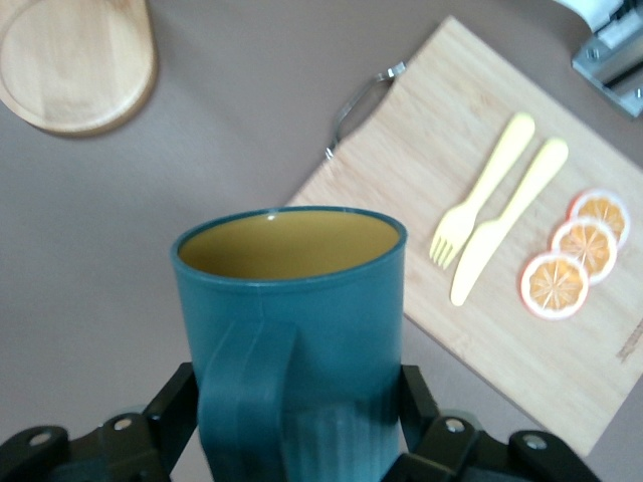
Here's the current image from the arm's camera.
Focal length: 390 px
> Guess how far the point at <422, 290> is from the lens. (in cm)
The camera is 32.8 cm from the point at <422, 290>.
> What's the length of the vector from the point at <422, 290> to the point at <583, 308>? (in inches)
Just about 5.6 in.
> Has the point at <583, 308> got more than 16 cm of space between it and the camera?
Yes.
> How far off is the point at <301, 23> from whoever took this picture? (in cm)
That's 36.2 cm.
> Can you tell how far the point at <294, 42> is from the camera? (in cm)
About 35.9 cm from the camera.
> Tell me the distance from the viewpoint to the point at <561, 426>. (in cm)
About 32.5 cm.
